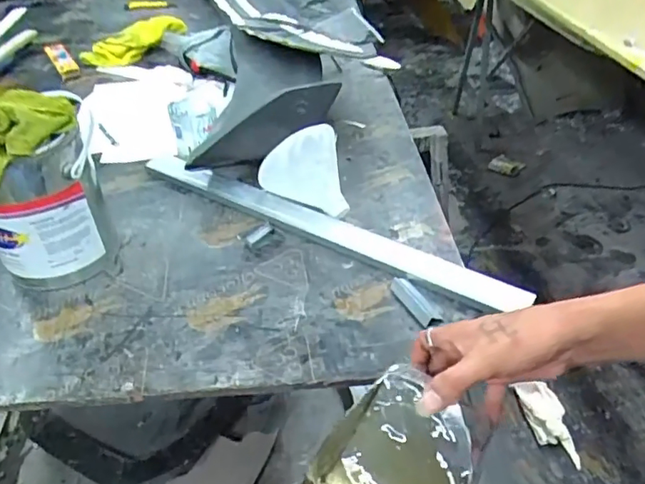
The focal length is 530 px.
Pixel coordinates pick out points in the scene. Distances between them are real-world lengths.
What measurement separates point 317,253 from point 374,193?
17.9 centimetres

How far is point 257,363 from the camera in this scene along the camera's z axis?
0.646 m

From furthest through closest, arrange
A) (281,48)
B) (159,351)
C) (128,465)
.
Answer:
(128,465)
(281,48)
(159,351)

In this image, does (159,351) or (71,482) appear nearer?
(159,351)

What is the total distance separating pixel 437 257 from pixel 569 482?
0.975 m

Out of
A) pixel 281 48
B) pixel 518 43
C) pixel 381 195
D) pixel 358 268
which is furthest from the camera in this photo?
pixel 518 43

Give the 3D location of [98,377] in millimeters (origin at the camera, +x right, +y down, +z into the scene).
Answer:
(-272, 165, 640)

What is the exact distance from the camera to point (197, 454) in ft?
4.570

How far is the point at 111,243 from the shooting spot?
83.0cm

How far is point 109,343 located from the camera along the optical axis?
684 mm

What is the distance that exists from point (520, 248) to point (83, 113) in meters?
1.611

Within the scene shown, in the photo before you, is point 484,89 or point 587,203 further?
point 484,89

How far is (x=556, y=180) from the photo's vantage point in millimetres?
2358

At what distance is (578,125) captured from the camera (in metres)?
2.585

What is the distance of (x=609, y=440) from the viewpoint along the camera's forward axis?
4.640 ft

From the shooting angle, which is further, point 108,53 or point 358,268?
point 108,53

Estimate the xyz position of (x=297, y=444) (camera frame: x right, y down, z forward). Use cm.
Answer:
(-7.0, 57.6, 149.9)

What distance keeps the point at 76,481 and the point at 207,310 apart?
3.384 feet

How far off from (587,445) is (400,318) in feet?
3.455

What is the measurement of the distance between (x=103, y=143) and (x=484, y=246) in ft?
4.849

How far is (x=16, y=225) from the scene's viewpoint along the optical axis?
68.4 centimetres

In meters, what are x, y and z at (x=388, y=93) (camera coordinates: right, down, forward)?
(0.153, -0.343, 1.221)

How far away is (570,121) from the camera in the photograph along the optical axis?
254.9 centimetres
